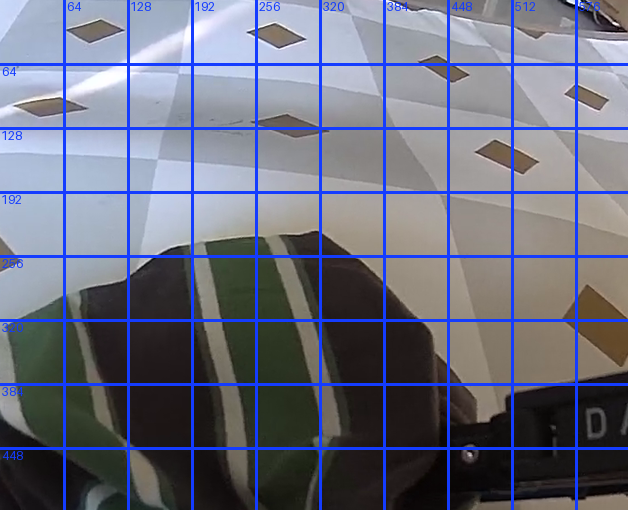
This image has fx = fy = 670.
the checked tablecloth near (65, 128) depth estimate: 40.8 cm.
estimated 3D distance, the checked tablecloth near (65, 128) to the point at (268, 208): 15.0 cm.
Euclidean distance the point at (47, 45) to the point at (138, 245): 34.2 cm.
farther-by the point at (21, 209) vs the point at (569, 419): 21.3 cm.
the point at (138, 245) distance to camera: 32.7 cm.
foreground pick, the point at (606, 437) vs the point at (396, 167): The point at (606, 437).
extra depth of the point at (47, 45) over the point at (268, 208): 19.9 cm.
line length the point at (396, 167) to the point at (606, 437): 33.7 cm.
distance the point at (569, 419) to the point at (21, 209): 29.9 cm.
